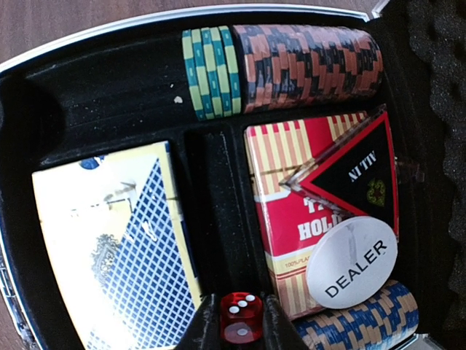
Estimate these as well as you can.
Image up/down needed from the tool axis for the white round DEALER button: up
gap fingertips the red die: 0.6 inches
the white round DEALER button distance to camera: 3.8 inches
